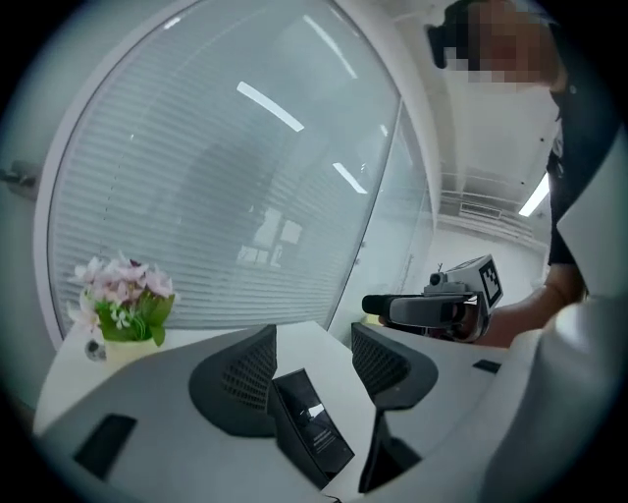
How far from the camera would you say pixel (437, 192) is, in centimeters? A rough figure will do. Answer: 207 cm
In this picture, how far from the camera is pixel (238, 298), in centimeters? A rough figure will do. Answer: 41 cm
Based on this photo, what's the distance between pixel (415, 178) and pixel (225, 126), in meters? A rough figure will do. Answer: 1.54 m
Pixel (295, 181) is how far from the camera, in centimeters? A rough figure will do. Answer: 43 cm
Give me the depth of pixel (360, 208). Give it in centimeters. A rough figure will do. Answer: 68 cm
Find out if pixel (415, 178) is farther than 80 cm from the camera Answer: yep
